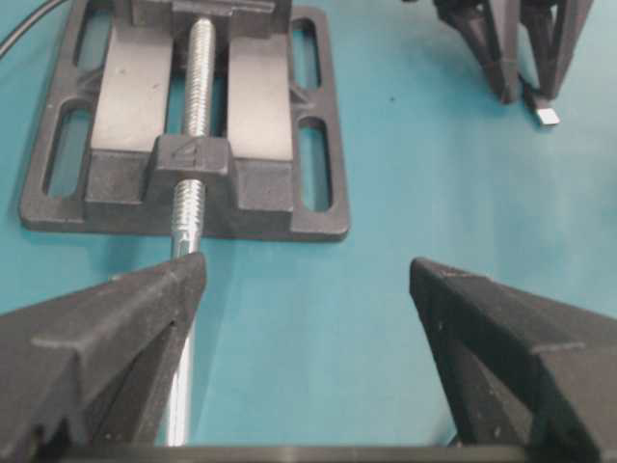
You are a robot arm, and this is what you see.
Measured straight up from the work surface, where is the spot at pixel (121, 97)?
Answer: 29 mm
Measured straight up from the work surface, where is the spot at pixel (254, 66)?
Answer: 29 mm
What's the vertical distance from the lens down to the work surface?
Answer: 278 mm
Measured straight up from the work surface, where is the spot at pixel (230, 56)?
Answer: 30 mm
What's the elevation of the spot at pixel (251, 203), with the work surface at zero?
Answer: 29 mm
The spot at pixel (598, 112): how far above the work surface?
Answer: 0 mm
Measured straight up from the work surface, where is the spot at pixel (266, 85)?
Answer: 29 mm
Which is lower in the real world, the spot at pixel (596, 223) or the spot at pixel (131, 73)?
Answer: The spot at pixel (596, 223)
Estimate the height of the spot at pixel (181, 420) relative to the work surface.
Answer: 31 mm
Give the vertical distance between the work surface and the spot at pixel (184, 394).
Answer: 33 mm
